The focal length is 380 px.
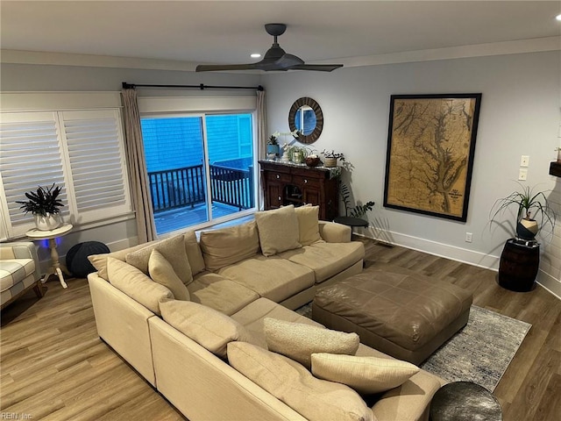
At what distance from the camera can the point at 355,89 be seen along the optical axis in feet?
17.7

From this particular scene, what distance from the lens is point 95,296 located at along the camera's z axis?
10.1 feet

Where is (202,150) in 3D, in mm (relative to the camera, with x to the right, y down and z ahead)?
(-1264, -978, 6191)

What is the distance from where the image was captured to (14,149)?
13.5ft

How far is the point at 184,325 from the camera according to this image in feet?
7.45

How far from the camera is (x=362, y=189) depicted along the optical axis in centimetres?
564

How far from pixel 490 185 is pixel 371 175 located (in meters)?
1.57

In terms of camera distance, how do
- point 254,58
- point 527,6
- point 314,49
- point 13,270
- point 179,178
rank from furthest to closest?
point 179,178 > point 254,58 > point 314,49 > point 13,270 > point 527,6

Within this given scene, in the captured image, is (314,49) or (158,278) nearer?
(158,278)

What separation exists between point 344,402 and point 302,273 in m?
1.93

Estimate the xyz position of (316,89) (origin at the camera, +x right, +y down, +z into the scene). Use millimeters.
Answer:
(561, -1860, 5863)

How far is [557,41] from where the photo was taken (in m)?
3.69

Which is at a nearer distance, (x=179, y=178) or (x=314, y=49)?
(x=314, y=49)

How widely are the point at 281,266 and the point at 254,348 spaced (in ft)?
5.47

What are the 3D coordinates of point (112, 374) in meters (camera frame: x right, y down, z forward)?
(-1.26, 1.23, 2.85)

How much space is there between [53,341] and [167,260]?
129cm

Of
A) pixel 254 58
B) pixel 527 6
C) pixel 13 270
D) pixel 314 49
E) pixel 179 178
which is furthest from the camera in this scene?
pixel 179 178

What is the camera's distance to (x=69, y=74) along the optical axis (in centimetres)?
442

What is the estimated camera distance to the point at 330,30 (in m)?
3.20

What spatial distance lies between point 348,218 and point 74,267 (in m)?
3.42

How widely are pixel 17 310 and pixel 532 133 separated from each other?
5602 millimetres

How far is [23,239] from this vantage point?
14.2 ft

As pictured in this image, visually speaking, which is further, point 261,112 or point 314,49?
point 261,112
